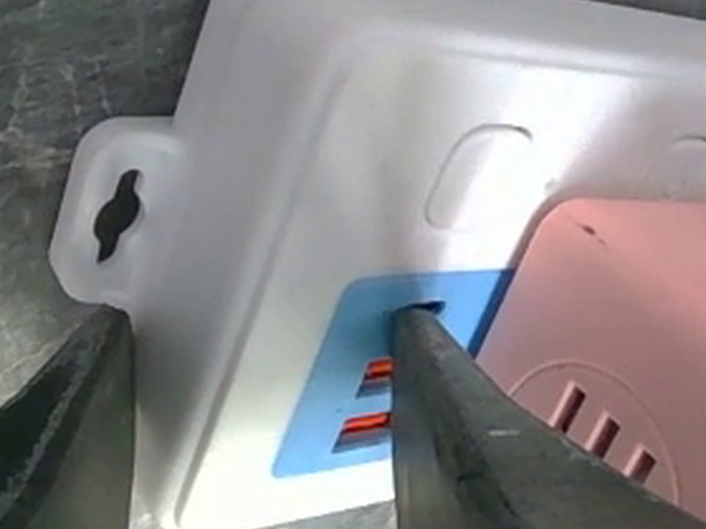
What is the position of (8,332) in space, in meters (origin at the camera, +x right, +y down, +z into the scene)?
(-0.049, 0.010, 0.152)

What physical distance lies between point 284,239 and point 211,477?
0.122 ft

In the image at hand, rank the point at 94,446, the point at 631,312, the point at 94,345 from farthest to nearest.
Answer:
the point at 631,312 > the point at 94,345 > the point at 94,446

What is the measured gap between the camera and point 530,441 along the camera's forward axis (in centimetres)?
9.9

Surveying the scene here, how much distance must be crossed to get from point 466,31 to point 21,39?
0.176 feet

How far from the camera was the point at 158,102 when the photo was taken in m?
0.144

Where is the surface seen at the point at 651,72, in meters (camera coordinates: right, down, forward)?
(0.041, -0.027, 0.154)

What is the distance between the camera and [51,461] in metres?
0.092

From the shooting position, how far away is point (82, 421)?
0.339 feet

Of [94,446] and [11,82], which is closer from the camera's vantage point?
[94,446]

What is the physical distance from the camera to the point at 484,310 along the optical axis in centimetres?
16.2

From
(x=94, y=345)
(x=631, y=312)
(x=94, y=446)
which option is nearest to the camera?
(x=94, y=446)

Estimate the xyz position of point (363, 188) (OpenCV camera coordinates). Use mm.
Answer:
(1, -9, 135)

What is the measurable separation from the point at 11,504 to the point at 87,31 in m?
0.068

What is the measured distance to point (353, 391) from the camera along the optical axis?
15.5 cm

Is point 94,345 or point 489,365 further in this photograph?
point 489,365

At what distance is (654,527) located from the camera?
0.080 m

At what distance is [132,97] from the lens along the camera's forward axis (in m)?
0.141

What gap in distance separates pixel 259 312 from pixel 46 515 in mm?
56

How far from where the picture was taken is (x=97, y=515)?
101 millimetres

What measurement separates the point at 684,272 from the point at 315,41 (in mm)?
60

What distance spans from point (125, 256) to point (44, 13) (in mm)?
36

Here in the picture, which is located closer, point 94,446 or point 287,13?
point 94,446
